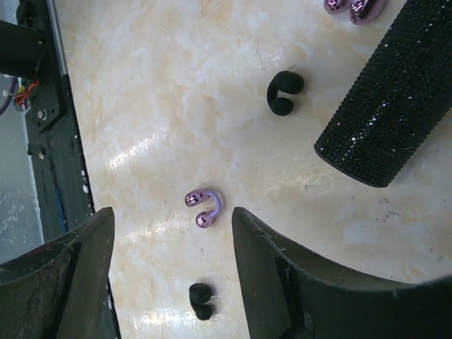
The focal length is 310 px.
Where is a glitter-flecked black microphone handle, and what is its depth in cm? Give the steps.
Position in the image: (421, 70)
Edge pixels: (369, 60), (447, 110)
Apparent size = √((447 - 369)² + (110 - 60)²) = 93 px
Actual size ≈ 3.7 cm
Depth = focal length × actual size / apparent size = 310 × 3.7 / 93 = 12.3 cm
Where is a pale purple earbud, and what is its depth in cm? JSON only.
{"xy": [199, 194], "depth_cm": 22.8}
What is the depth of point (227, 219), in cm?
22.4
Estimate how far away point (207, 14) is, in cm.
23.2
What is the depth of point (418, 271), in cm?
15.1
